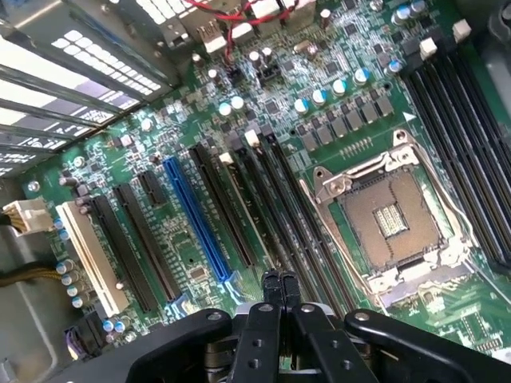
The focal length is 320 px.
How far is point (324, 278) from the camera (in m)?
0.21
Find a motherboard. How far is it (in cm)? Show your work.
Position in the image: (311, 155)
Edge pixels: (20, 179), (504, 179)
Size in the image = 504 - 20 = 484 px
Real size ≈ 33.2 cm
Distance = focal length · real size / size in the image = 320 · 33.2 / 484 = 22.0 cm
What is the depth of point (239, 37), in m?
0.20
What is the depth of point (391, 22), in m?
0.20
